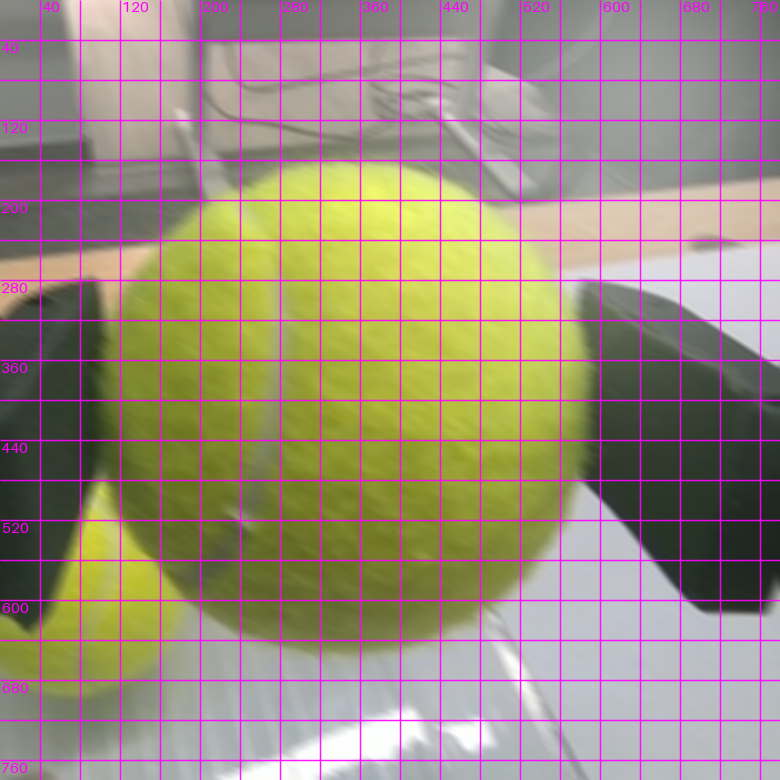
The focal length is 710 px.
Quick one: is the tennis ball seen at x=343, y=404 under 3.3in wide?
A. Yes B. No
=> A. Yes
